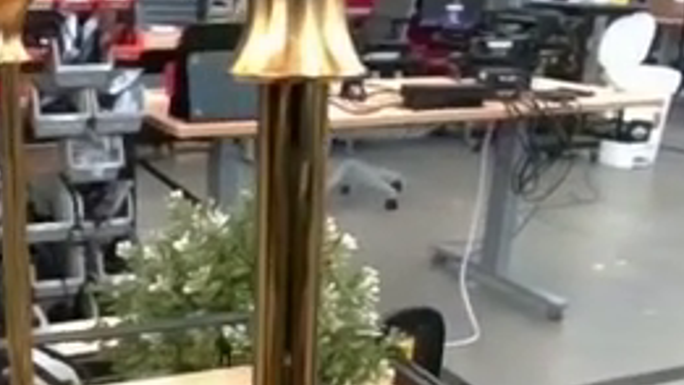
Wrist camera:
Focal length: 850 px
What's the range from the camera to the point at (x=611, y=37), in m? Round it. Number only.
4.64
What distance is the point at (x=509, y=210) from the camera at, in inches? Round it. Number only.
133
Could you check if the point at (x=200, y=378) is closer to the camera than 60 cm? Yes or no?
yes
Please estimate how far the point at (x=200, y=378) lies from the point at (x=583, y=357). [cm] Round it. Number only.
263
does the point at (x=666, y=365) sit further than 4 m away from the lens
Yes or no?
no
